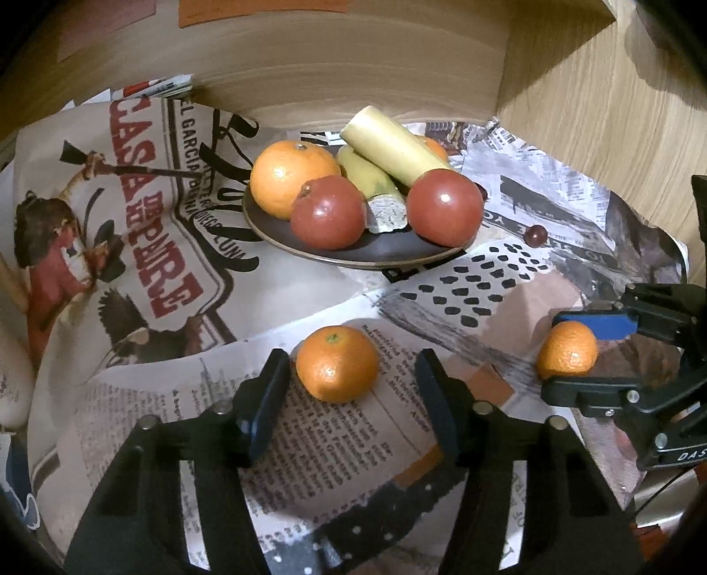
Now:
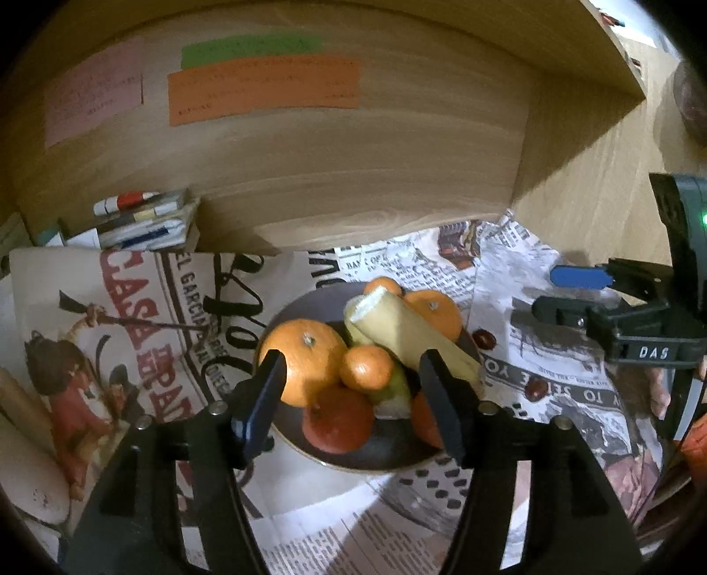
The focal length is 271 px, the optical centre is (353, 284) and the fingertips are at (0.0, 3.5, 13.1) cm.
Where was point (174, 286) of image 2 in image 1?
[175, 129]
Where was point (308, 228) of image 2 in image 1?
[301, 112]
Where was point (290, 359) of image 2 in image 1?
[281, 164]
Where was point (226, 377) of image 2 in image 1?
[216, 216]
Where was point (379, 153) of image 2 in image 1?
[367, 50]
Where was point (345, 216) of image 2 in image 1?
[337, 103]
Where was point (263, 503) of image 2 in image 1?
[240, 323]
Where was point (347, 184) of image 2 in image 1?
[338, 74]
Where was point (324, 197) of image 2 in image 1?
[316, 84]
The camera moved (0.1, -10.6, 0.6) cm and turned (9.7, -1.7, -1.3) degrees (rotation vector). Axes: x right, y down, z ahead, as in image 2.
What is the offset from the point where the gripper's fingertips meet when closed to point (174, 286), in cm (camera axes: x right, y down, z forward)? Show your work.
Same point in image 1: (175, 129)
Lens distortion: too large to triangulate
Estimated depth ≈ 18.2 cm
Right of the camera ≈ -14.3 cm
Down from the camera ≈ 0.2 cm
From the fingertips = (right, down, depth) - fingertips = (-14.3, 0.2, 18.2) - (0.0, 3.5, 13.1) = (-14.3, -3.3, 5.1) cm
Between the fingers? no
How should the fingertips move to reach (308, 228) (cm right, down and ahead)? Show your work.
Same point in image 1: (301, 112)
Lens distortion: too large to triangulate
Estimated depth ≈ 33.4 cm
Right of the camera ≈ -5.7 cm
Down from the camera ≈ -7.0 cm
From the fingertips = (right, down, depth) - fingertips = (-5.7, -7.0, 33.4) - (0.0, 3.5, 13.1) = (-5.7, -10.5, 20.3) cm
Between the fingers? no
